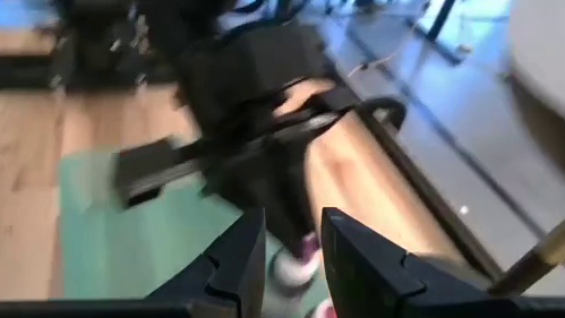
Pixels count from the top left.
Prompt: Tell me the distance between the camera and the translucent green tray at x=128, y=248.
Response: Around 34.8 cm.

Prompt: Based on the wrist camera, what up or down move of the end effector aligns it with the translucent green tray at x=128, y=248?
Response: Down by 14.6 cm.

Prompt: Is the translucent green tray at x=128, y=248 right of the gripper or left of it?
Response: Left.

